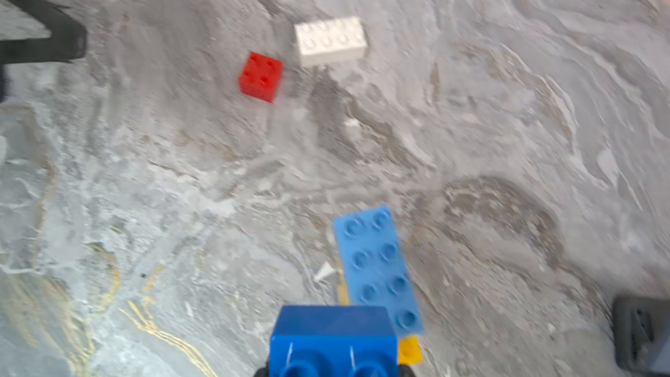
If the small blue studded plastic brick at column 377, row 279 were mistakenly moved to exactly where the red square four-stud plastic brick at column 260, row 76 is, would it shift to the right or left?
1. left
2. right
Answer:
1.
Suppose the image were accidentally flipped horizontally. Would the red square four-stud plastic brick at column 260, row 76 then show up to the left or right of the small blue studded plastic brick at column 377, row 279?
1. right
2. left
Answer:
1.
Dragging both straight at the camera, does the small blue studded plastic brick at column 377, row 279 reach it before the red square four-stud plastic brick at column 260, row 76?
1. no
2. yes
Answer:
2.
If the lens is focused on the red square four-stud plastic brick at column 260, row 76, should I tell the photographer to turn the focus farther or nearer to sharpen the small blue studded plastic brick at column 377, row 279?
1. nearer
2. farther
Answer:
1.
